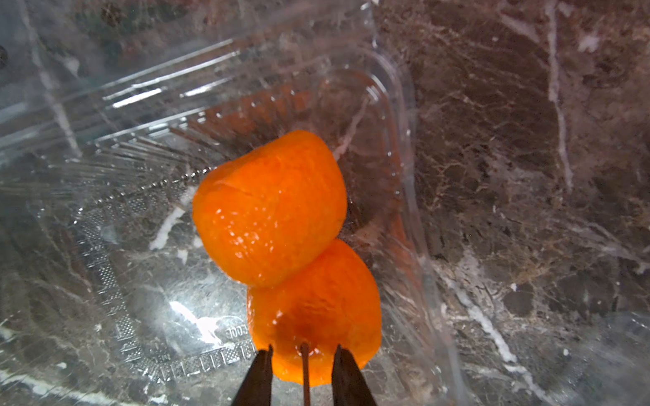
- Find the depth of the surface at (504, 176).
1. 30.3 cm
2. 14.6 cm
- 2
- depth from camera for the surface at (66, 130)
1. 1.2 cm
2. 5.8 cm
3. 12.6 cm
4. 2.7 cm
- 3
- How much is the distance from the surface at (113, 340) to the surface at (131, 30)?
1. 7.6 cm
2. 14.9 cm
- 2
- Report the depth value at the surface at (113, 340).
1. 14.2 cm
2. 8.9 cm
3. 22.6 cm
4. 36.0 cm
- 1
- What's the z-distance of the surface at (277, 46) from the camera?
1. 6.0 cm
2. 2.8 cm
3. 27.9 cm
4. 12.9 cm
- 4
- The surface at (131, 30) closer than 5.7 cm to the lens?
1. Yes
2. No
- 2
